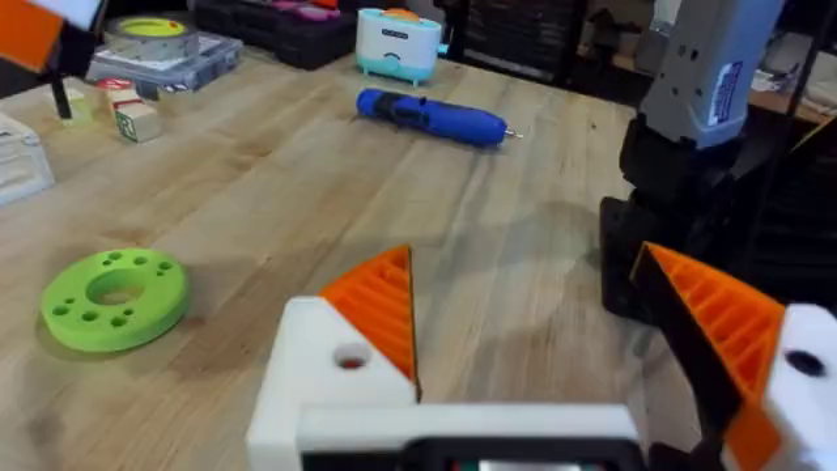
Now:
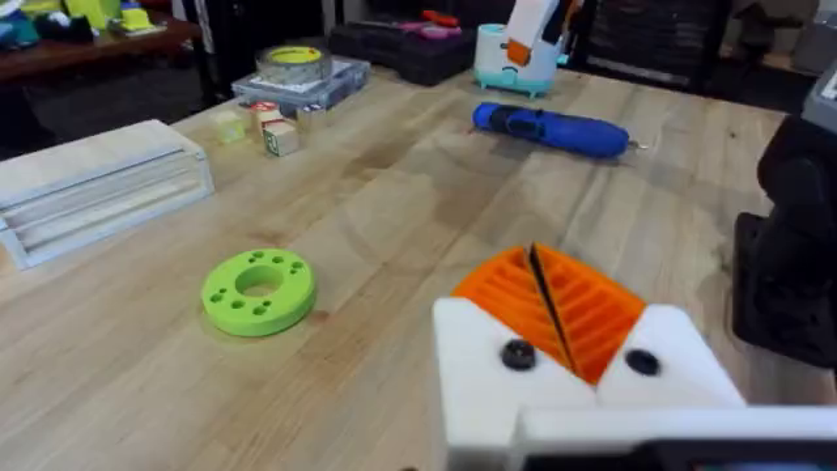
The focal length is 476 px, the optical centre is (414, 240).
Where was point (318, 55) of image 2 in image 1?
[180, 29]
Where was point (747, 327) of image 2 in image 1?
[615, 301]
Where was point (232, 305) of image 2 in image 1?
[82, 317]
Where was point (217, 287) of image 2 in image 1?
[62, 297]
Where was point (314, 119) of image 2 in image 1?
[179, 101]
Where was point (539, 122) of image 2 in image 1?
[423, 110]
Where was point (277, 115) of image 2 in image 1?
[133, 95]
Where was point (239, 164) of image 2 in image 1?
[87, 151]
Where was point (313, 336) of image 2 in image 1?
[187, 346]
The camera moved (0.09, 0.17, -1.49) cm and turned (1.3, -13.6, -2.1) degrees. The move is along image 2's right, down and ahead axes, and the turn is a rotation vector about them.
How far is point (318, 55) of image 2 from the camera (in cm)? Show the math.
Same point in image 1: (180, 29)
Lens distortion: small
Without the rotation = (180, 29) rotated by (-1.3, 13.6, 2.1) degrees = (316, 52)
Shift in y = 52 − 55 = -3 px, too small to triangulate
Depth ≈ 73.2 cm
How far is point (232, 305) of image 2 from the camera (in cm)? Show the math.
Same point in image 1: (82, 317)
Lens distortion: small
Without the rotation = (82, 317) rotated by (-1.3, 13.6, 2.1) degrees = (225, 309)
Shift in x = 225 − 232 = -7 px, too small to triangulate
Depth ≈ 36.8 cm
